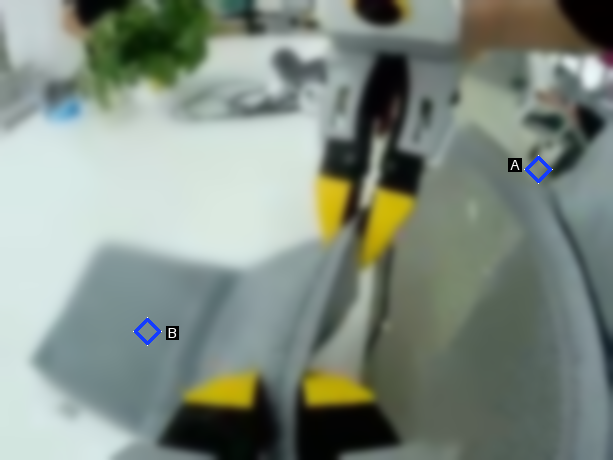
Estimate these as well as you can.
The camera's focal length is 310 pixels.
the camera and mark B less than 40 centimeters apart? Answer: Yes
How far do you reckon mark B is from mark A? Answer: ~280.1 centimeters
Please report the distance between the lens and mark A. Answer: ~202.6 centimeters
